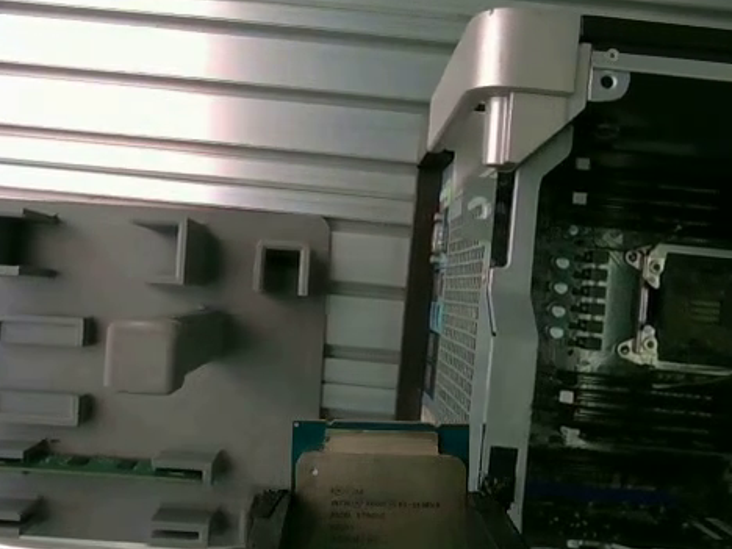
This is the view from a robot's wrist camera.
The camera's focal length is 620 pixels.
What's the range from the camera to the socket @ (704, 308)? No need to be exact. Use a full sentence. -> From the viewpoint of this photo, the socket @ (704, 308) is 377 mm away.
How far is the cpu @ (379, 523) from me, looking through this camera? No need to be exact. Use a full sentence. -> The cpu @ (379, 523) is at a depth of 154 mm.
How far is the tray @ (268, 390) from where the picture was taken? No need to be exact. Use a full sentence. -> From where the picture was taken, the tray @ (268, 390) is about 381 mm away.
what is distance of the surface at (526, 358) to the camera
No need to be exact. Use a full sentence. -> Seen from the camera, the surface at (526, 358) lies at a depth of 222 mm.
Can you tell how far the surface at (277, 471) is from the camera? No need to be exact. Use a full sentence. -> In camera coordinates, the surface at (277, 471) has a depth of 380 mm.
